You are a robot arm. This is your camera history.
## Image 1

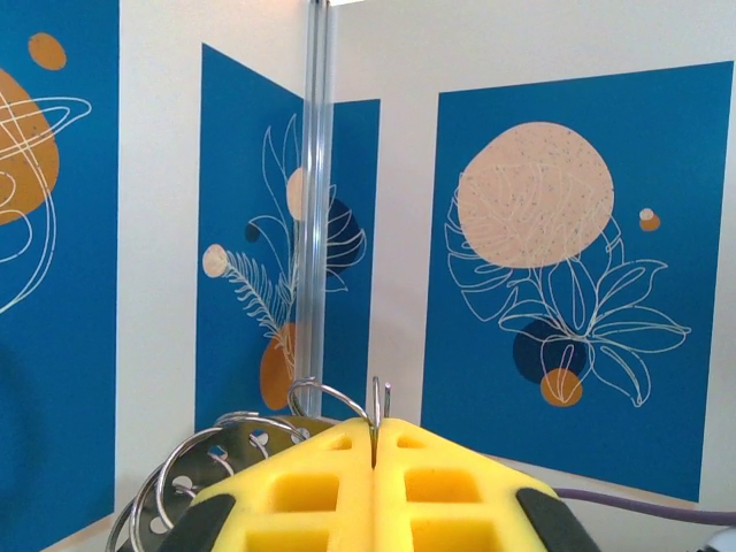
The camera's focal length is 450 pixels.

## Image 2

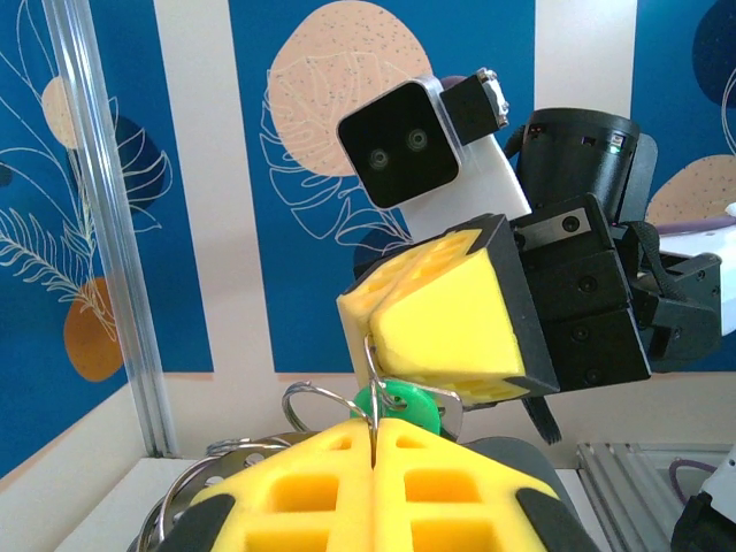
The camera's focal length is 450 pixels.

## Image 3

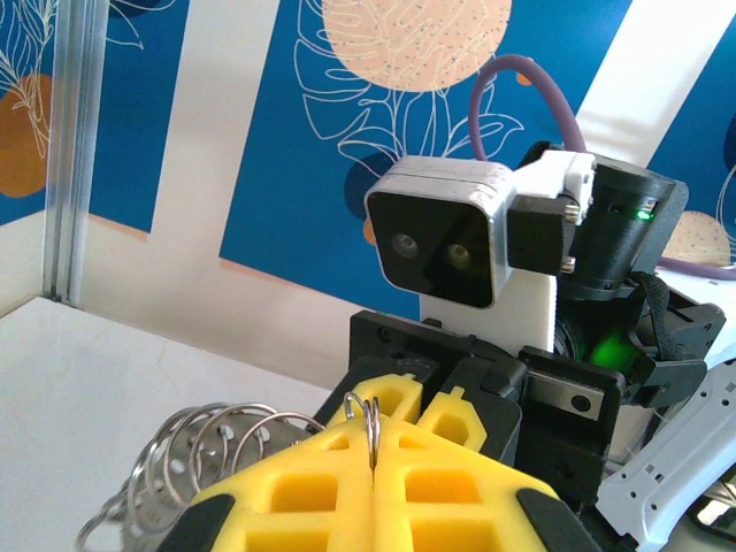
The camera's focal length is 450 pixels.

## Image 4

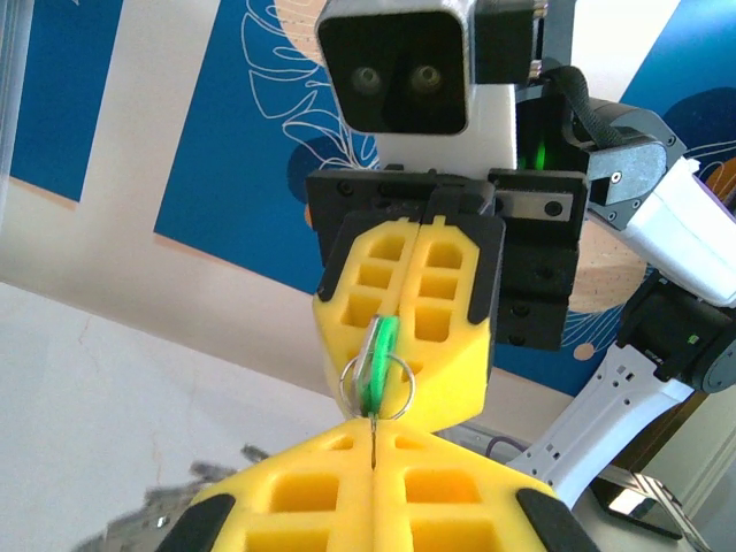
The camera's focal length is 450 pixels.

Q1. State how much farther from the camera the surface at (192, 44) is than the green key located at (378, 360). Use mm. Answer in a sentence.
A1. Along the optical axis, the surface at (192, 44) is offset behind the green key located at (378, 360) by 481 mm.

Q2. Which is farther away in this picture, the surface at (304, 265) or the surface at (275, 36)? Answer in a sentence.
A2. Of the two, the surface at (304, 265) and the surface at (275, 36), the farther is the surface at (304, 265).

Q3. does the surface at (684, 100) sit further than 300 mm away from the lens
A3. yes

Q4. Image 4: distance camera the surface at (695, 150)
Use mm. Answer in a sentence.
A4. The distance between the lens and the surface at (695, 150) is 654 mm.

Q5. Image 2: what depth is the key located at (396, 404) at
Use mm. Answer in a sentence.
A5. In camera coordinates, the key located at (396, 404) has a depth of 107 mm.

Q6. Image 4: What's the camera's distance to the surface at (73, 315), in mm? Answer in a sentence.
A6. The range from the camera to the surface at (73, 315) is 635 mm.

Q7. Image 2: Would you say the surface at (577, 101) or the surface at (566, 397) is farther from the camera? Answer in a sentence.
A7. Measured from the camera, the farther of the surface at (577, 101) and the surface at (566, 397) is the surface at (566, 397).

